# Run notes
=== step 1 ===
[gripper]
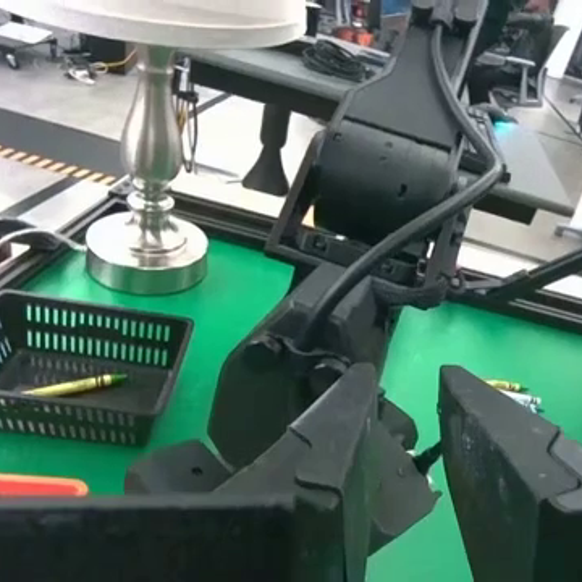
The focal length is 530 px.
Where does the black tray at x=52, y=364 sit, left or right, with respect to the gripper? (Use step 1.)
left

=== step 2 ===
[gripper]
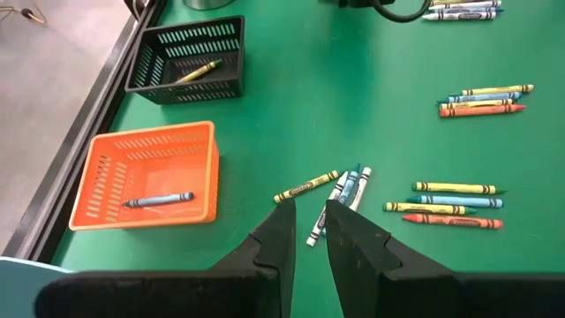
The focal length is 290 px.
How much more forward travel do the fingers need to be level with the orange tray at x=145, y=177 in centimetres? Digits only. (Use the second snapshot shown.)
24.5

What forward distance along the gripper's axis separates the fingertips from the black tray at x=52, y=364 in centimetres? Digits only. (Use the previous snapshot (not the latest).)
29.4

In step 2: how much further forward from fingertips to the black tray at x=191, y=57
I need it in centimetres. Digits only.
37.6

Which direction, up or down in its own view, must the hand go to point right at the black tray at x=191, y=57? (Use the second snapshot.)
up

